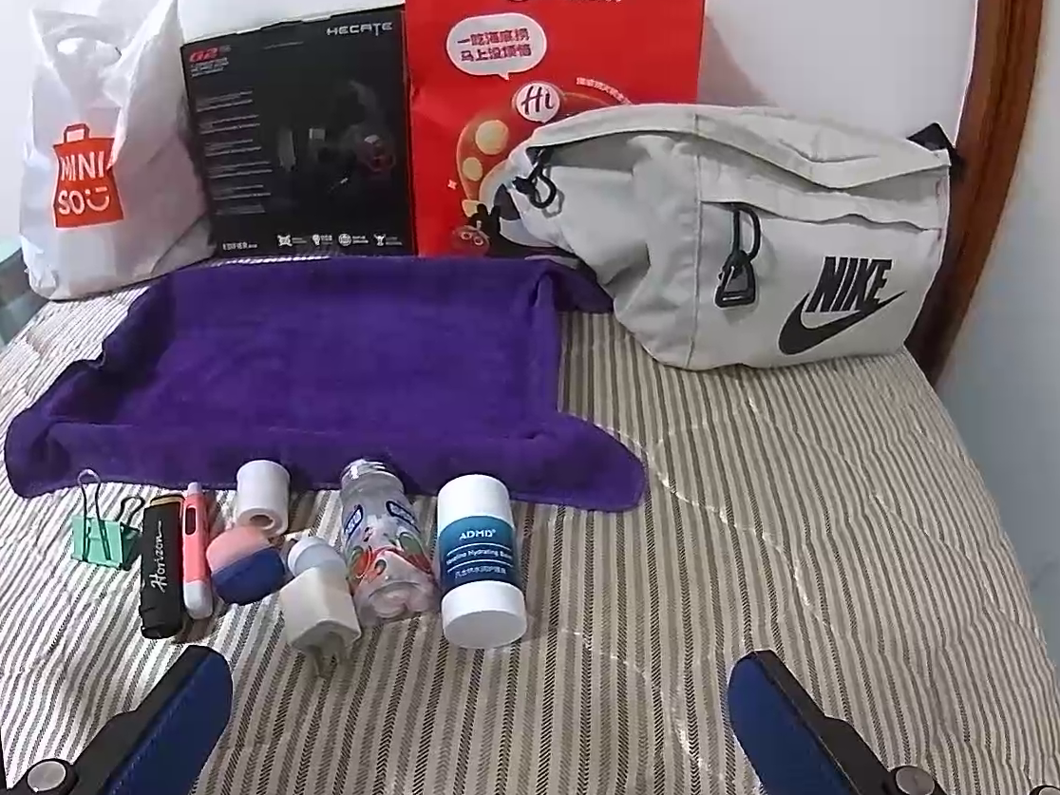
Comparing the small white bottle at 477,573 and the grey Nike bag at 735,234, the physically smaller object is the small white bottle.
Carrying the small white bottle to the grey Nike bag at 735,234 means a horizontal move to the right in the frame.
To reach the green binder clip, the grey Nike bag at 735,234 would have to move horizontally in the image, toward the left.
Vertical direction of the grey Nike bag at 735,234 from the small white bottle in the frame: up
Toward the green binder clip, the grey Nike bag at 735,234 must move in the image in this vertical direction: down.
